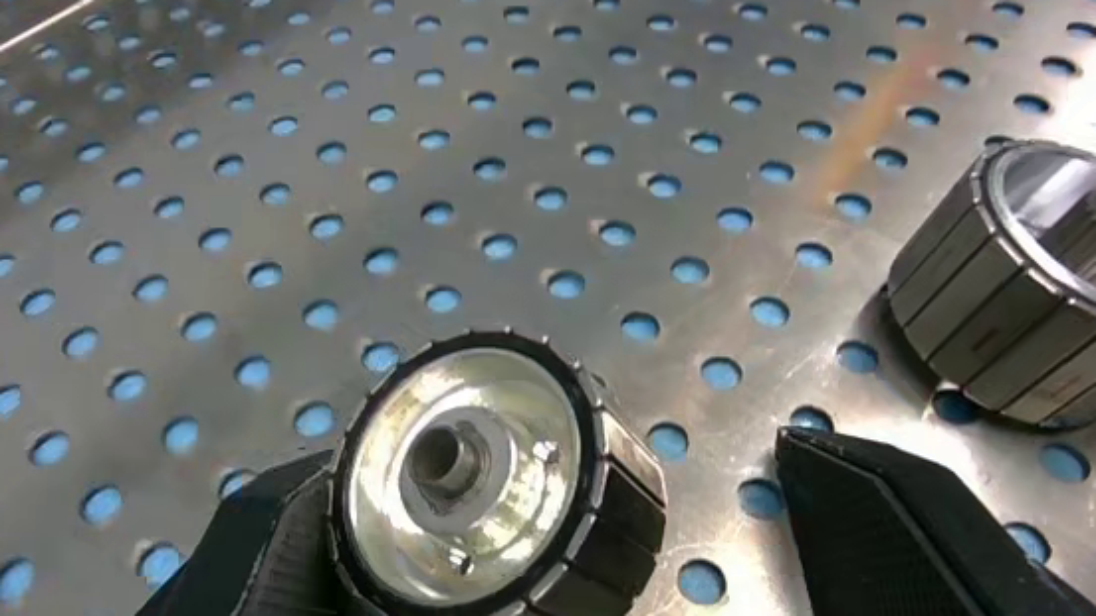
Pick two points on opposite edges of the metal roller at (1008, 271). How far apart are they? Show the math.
True size: about 3.8 cm
Opposite edges: (1008, 143), (1008, 414)
Apparent size = 414 - 143 = 271 px
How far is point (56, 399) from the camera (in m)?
0.126
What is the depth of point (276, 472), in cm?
9.7
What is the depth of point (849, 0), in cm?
17.7
